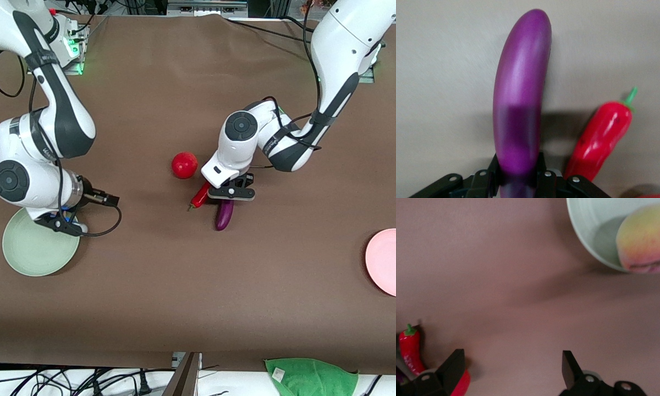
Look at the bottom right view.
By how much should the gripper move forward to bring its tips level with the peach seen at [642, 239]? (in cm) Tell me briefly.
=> About 4.2 centimeters along the axis.
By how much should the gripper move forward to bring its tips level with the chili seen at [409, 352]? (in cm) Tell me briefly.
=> About 16.1 centimeters along the axis.
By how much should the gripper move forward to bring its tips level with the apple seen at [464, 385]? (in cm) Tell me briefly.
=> About 14.6 centimeters along the axis.
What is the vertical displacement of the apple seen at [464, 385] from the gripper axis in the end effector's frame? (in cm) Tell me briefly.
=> Around 13.9 centimeters down, I think.
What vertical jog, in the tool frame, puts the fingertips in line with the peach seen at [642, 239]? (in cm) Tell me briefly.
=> 11.7 centimeters up.
